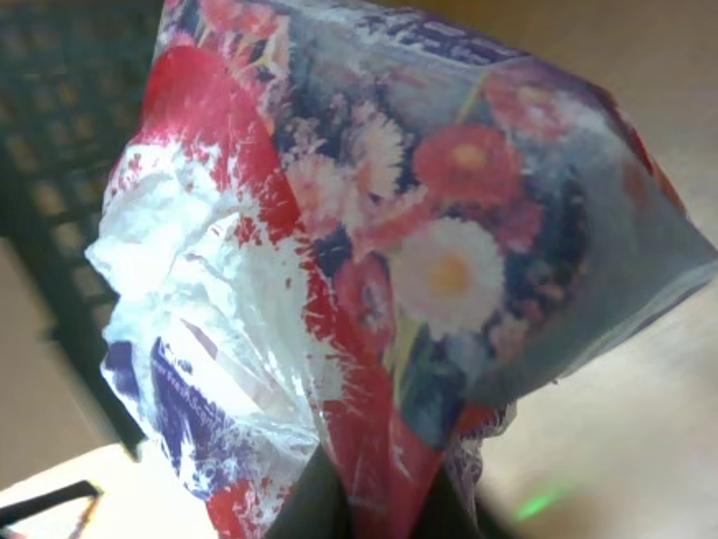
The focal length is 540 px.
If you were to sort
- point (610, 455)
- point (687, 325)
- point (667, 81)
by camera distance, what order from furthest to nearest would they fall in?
1. point (610, 455)
2. point (687, 325)
3. point (667, 81)

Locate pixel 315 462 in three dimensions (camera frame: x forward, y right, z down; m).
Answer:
(0.081, -0.007, 0.029)

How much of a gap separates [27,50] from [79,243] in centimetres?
14.3

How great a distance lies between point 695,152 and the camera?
0.16m

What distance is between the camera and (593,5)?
0.18 m

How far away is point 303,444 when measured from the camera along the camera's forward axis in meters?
0.09

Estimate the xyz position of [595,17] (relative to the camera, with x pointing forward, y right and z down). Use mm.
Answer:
(180, 81, -87)

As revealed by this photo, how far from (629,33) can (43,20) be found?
39.4 centimetres

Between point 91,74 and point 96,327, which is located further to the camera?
point 96,327

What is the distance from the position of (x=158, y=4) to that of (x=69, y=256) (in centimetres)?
20.9

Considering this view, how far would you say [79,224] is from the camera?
0.42 meters

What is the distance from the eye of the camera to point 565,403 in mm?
284

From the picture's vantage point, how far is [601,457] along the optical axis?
0.27 meters

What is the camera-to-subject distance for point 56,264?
413 millimetres

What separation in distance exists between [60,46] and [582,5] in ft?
1.21

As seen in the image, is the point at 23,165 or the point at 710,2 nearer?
the point at 710,2

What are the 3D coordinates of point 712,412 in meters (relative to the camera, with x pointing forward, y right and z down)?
(0.196, 0.132, 0.054)

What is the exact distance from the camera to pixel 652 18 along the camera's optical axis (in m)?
0.16

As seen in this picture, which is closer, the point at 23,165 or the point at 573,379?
the point at 573,379

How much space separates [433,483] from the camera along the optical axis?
0.07 meters

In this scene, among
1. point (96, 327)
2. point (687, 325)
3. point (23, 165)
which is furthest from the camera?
point (96, 327)

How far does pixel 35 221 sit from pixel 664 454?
42.9 cm

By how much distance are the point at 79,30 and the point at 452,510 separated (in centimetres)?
44.6
